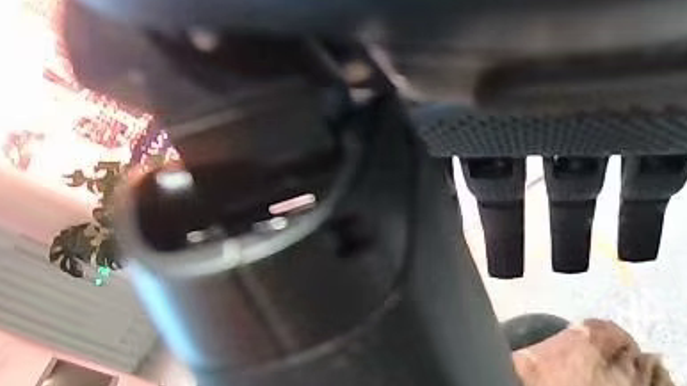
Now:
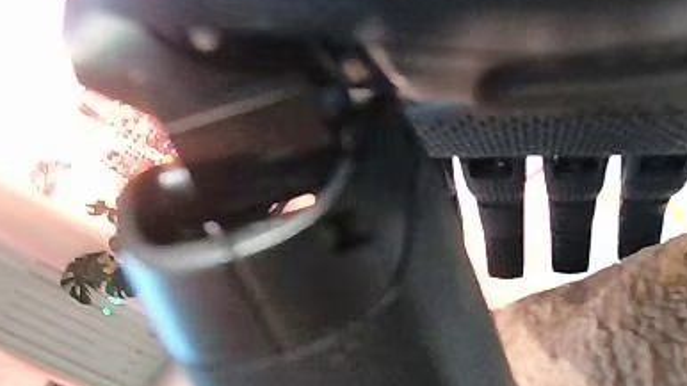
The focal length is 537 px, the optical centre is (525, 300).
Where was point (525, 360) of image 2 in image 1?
out of view
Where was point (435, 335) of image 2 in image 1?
on the gripper
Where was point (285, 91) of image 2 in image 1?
on the gripper
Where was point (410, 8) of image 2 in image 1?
on the gripper
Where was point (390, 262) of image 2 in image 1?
on the gripper
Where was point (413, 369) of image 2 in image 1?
on the gripper
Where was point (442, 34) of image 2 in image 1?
on the gripper
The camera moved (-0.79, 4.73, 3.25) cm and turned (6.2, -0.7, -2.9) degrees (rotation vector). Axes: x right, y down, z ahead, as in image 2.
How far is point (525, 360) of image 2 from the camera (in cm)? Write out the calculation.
Same point in image 1: out of view, so can't triangulate
Estimated depth ≈ 14.5 cm
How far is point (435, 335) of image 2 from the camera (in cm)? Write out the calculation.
Same point in image 1: it moves with the camera, so can't triangulate
Estimated depth ≈ 5.9 cm
